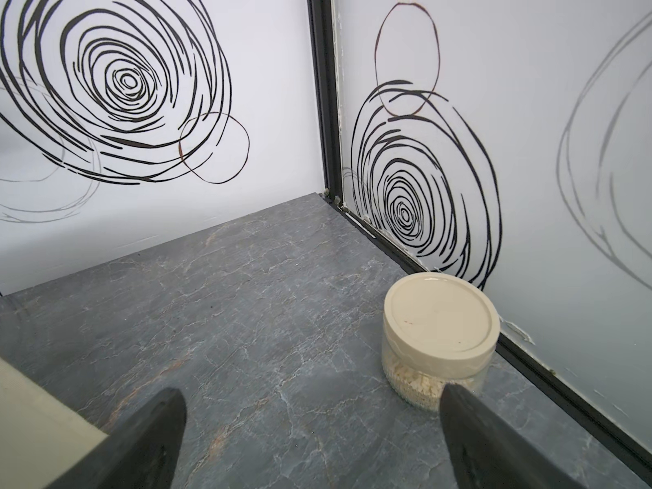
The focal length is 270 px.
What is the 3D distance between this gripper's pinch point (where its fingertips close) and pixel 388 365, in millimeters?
152

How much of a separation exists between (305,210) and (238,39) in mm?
278

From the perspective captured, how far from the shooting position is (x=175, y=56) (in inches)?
15.89

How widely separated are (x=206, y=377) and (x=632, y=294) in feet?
1.161

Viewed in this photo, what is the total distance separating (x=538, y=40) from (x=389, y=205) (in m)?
0.266

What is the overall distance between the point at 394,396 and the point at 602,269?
18.3cm

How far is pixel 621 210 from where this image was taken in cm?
19.7

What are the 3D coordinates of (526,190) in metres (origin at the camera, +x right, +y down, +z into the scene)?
(0.176, -0.044, 0.250)

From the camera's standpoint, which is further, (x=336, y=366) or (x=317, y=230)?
(x=317, y=230)

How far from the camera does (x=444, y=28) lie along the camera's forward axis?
273mm

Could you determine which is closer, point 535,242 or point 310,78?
point 535,242

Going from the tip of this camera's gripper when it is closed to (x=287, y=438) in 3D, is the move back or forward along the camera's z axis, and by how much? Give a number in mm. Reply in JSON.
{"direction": "forward", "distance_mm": 123}

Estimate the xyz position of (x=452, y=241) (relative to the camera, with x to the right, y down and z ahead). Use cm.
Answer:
(16.0, -0.3, 35.9)

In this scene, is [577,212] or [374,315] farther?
[374,315]

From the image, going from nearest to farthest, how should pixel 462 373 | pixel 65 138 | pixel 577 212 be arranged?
pixel 462 373 → pixel 577 212 → pixel 65 138

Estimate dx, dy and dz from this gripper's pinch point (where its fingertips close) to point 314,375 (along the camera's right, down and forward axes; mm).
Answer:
(-7, 65, 163)

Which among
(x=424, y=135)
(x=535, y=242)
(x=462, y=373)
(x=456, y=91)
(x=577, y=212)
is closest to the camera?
(x=462, y=373)

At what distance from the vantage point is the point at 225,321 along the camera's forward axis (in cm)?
32.2

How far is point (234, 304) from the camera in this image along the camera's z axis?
0.343 meters

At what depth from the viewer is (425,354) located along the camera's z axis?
0.606 ft

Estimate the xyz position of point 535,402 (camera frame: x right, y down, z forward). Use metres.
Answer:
(0.163, 0.115, 0.223)

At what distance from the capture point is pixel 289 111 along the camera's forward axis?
50.7 centimetres

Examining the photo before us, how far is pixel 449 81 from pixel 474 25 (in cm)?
4.6

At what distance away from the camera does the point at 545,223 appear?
245mm

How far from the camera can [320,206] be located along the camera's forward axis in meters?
0.520

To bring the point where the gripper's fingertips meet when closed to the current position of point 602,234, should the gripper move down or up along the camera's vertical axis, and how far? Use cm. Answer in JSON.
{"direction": "up", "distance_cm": 5.7}

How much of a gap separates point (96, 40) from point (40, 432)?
442 mm
